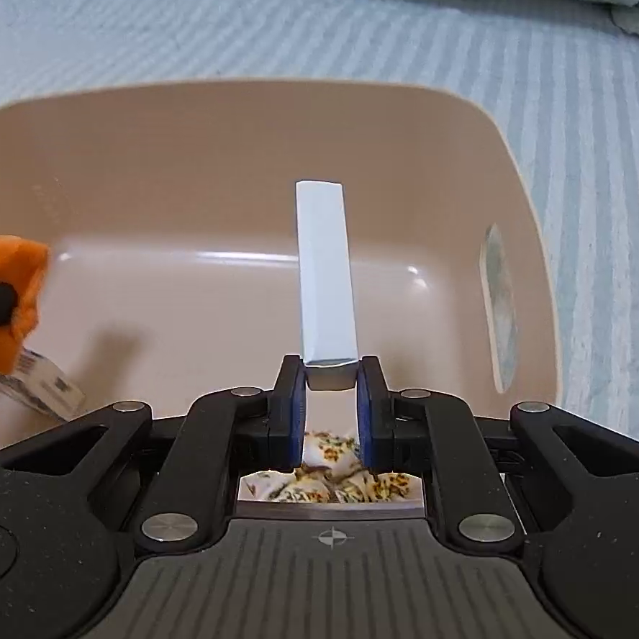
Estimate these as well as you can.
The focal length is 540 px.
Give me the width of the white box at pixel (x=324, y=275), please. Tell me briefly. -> Close to 0.5 inches.
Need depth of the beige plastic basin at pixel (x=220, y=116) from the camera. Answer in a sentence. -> Its depth is about 10.9 inches.
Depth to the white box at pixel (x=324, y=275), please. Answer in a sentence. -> I'd estimate 5.5 inches.
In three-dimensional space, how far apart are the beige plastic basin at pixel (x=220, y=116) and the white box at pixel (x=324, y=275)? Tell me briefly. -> 6.6 inches
